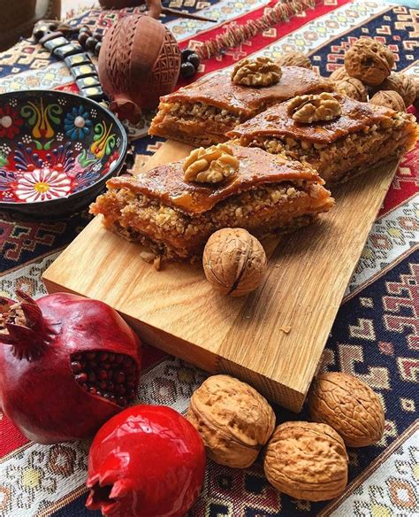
Question: Could you work out the distance between the pomegranate seen at (146, 464) and the whole walnut in shell seen at (231, 420)?
1. 28mm 2. 48mm 3. 16mm
Answer: 2.

Question: In this picture, how far from the camera is the pomegranate seen at (146, 464)?
1. 621mm 2. 373mm
Answer: 2.

Question: Work out how far the spot at (109, 361) is from the wooden cutting board seen at (224, 322).
1. 65mm 2. 46mm
Answer: 1.

